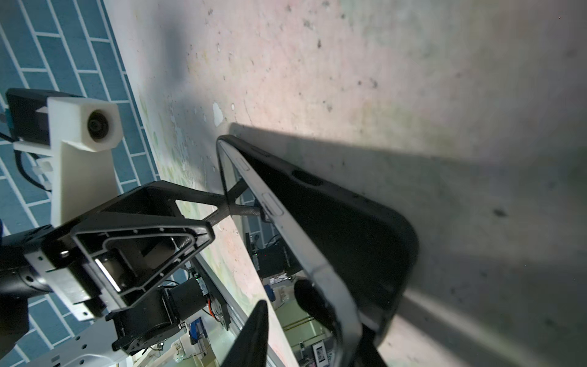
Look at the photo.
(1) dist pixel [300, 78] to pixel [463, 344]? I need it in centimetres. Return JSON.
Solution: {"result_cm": 11.7}
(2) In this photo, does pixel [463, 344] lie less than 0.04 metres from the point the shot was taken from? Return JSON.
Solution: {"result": false}
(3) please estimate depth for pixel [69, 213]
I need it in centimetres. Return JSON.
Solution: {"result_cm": 15.0}
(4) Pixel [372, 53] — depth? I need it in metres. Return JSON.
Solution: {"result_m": 0.069}
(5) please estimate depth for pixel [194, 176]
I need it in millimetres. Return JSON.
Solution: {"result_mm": 284}
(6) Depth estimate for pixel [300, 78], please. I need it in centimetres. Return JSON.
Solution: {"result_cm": 9.5}
